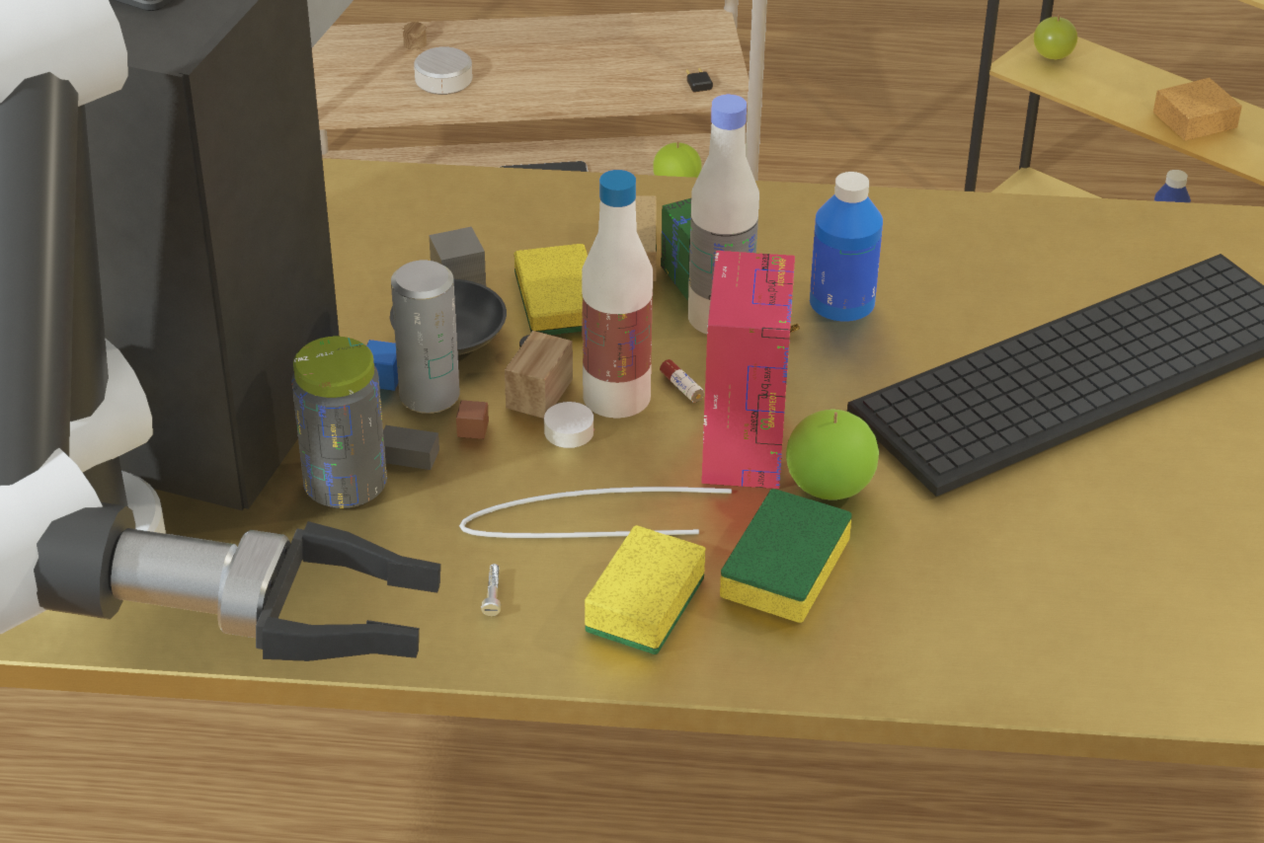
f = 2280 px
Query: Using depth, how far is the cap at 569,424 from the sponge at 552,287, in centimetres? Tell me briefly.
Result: From the cap at 569,424 to the sponge at 552,287 it is 18 cm.
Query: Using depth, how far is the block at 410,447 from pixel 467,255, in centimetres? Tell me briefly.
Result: From the block at 410,447 to pixel 467,255 it is 25 cm.
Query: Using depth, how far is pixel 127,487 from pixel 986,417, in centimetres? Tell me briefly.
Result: From pixel 127,487 to pixel 986,417 it is 73 cm.
